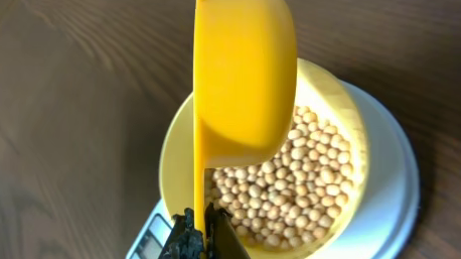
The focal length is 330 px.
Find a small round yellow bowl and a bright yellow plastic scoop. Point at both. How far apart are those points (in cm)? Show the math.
Small round yellow bowl: pixel (321, 92), depth ≈ 17.0 cm
Bright yellow plastic scoop: pixel (246, 35), depth ≈ 9.4 cm
Difference in the image plane ≈ 5.2 cm
Depth difference = 17.0 − 9.4 = 7.6 cm
Total distance = √(difference in the image plane² + depth difference²) = √(5.2² + 7.6²) = 9.2 cm
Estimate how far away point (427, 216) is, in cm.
19.0
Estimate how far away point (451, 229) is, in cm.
18.2
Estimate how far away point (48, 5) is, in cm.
62.4
